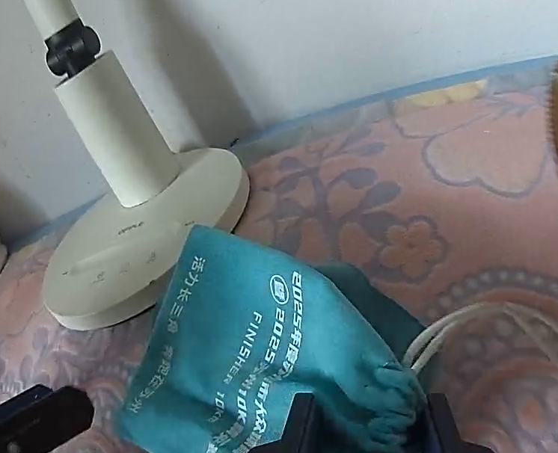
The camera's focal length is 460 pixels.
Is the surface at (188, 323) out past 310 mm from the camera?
No.
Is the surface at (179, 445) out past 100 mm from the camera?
Yes.
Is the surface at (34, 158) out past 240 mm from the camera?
Yes.
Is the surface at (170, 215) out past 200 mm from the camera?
Yes.
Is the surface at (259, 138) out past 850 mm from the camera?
No.
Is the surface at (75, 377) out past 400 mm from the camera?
No.
